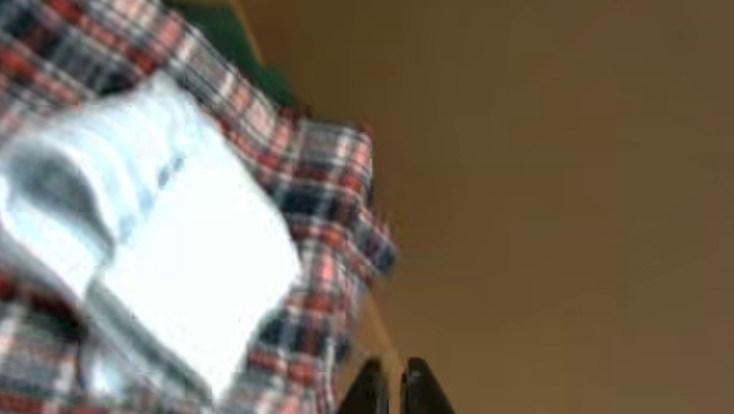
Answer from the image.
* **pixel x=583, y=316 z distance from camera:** 392mm
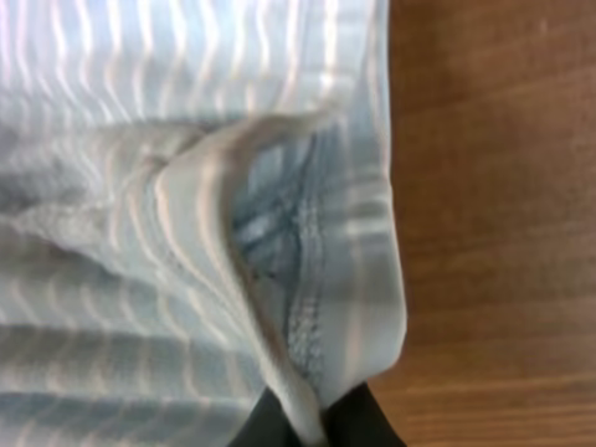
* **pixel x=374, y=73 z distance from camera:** 116mm
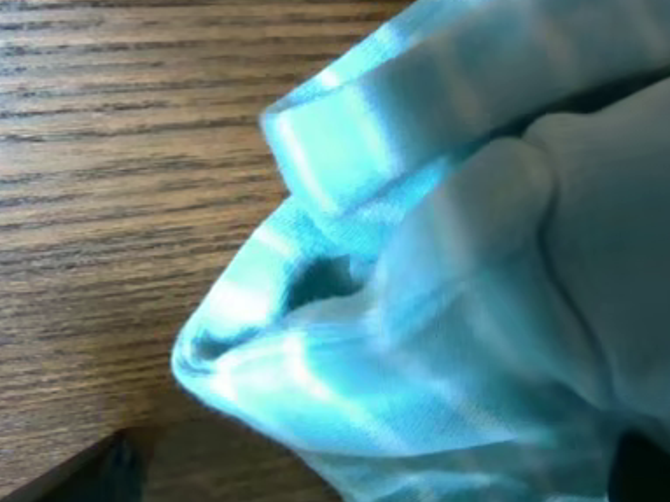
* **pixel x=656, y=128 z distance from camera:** 67mm
